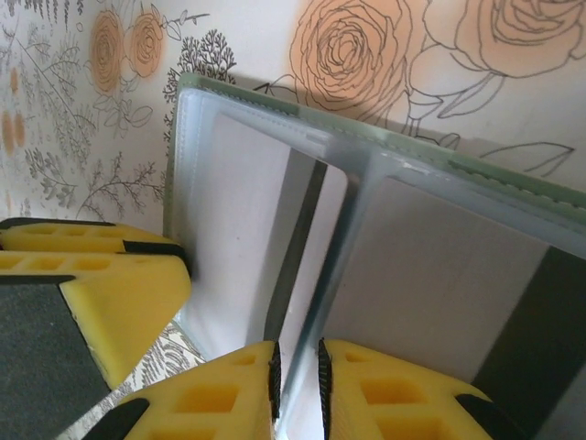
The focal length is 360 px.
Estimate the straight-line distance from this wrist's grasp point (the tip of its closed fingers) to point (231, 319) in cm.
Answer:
3.6

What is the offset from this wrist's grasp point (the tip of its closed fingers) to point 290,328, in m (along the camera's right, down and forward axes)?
(-0.003, -0.005, 0.009)

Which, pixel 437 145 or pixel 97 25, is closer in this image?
pixel 437 145

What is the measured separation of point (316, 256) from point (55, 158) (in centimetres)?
23.6

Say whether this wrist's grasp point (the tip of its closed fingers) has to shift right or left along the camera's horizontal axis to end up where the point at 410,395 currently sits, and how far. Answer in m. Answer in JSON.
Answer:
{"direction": "right", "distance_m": 0.021}

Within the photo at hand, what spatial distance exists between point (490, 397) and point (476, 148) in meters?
0.051

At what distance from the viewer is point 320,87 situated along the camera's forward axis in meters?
0.099

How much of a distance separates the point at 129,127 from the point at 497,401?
177 millimetres

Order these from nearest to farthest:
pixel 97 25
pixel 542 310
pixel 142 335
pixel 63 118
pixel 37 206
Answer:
pixel 542 310 → pixel 142 335 → pixel 97 25 → pixel 63 118 → pixel 37 206

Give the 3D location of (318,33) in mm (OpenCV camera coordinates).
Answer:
(6, -51, 98)

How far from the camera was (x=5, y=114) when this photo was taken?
0.320 metres

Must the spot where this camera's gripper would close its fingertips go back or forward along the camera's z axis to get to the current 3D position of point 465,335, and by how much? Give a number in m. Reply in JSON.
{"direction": "back", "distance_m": 0.021}

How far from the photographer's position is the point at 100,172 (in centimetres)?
19.9

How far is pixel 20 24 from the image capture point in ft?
0.864

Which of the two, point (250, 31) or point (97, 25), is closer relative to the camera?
point (250, 31)

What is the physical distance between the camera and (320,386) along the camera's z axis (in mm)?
94

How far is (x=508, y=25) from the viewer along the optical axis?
69mm

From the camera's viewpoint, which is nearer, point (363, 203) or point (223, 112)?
point (363, 203)

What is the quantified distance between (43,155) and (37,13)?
0.312 feet

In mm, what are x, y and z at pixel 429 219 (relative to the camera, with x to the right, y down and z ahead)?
(28, 0, 75)

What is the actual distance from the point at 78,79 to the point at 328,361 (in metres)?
0.217

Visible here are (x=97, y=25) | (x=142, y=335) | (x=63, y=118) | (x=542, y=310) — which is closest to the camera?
(x=542, y=310)

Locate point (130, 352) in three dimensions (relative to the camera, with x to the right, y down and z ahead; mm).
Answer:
(-49, 39, 104)

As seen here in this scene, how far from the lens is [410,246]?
78 mm

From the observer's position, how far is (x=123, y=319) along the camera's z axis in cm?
10.3

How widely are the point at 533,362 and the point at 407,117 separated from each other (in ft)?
0.185

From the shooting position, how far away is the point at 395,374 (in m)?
0.071
